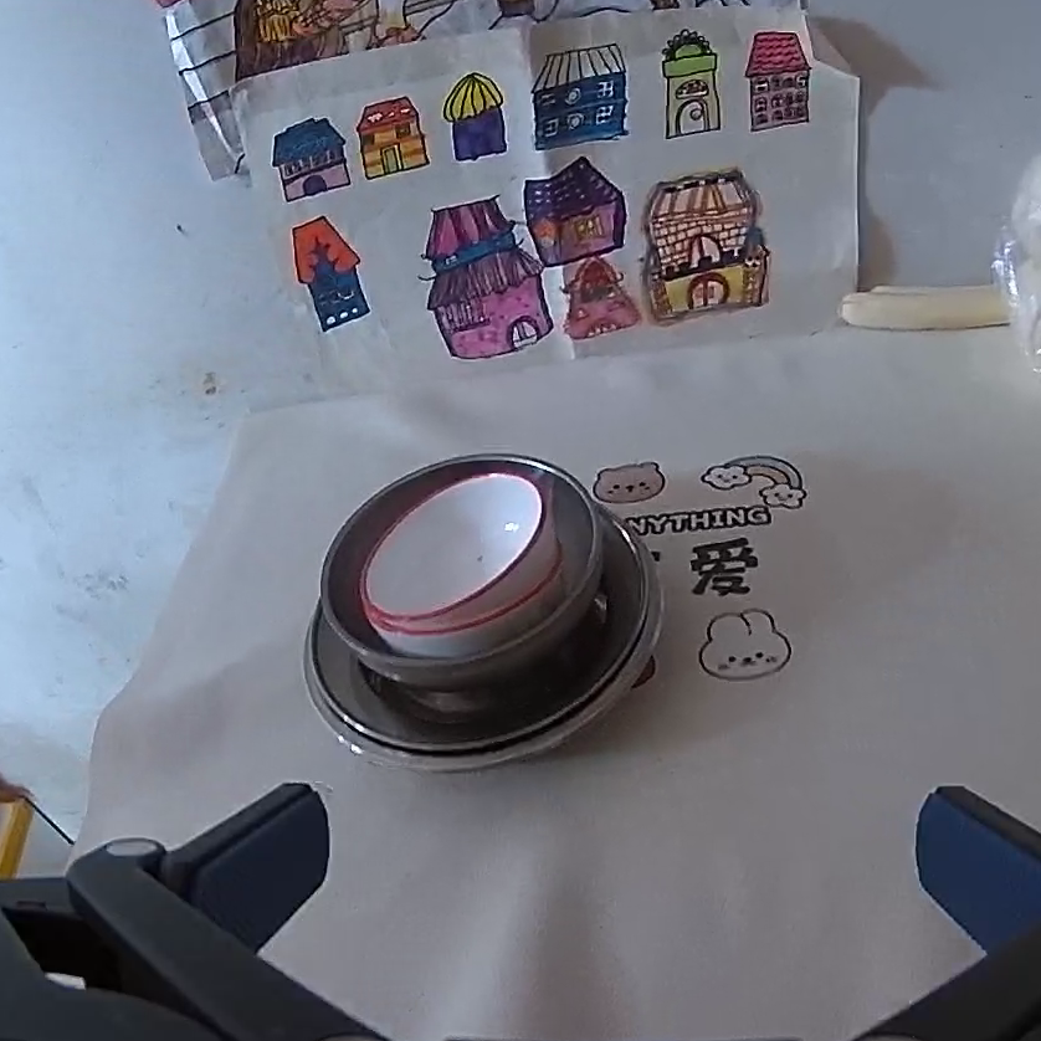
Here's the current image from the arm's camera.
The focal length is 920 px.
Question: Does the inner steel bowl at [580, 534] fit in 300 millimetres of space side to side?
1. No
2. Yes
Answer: 2

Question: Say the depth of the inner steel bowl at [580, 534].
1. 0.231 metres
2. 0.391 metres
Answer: 2

